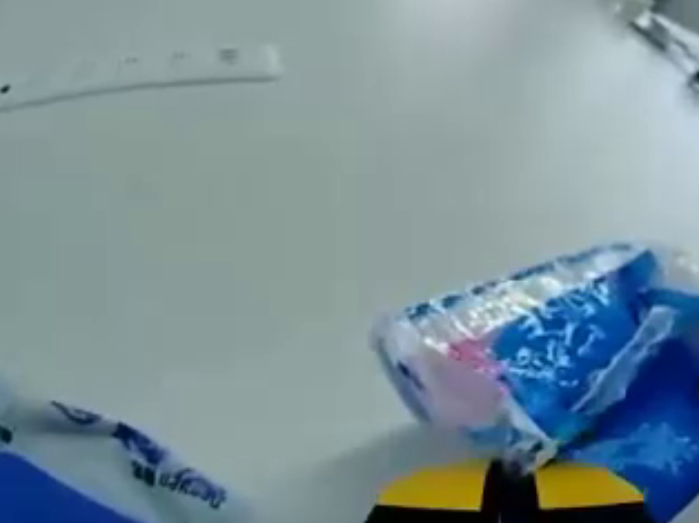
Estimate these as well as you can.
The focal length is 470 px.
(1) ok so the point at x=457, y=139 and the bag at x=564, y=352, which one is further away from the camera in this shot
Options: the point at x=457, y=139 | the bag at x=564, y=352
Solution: the point at x=457, y=139
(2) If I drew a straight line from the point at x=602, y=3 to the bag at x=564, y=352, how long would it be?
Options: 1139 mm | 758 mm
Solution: 1139 mm
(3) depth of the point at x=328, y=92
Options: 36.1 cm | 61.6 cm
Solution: 36.1 cm
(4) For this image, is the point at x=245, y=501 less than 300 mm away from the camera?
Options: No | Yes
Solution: Yes
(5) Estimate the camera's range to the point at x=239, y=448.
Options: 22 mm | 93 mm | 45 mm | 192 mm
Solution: 192 mm
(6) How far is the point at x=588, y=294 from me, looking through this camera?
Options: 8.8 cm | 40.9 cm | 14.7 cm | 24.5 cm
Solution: 14.7 cm
